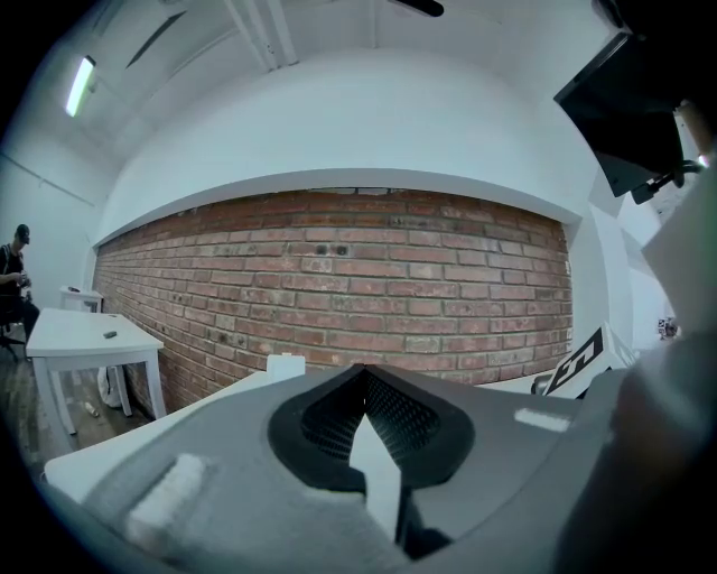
Is the spot at (285,364) less than 100 millimetres from the camera?
=> No.
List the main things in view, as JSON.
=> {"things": ["brick wall", "white tables", "person in a cap", "ceiling light", "black screen-like panel", "white box with black markings", "gripper"]}
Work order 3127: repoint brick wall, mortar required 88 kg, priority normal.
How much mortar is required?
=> 88 kg
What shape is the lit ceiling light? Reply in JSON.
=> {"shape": "long thin rectangle"}
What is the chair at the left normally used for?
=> It is normally used for sitting on.
What depth does the camera see point (320,219) at? Report lengths in millimeters.
=> About 572 millimetres from the camera.
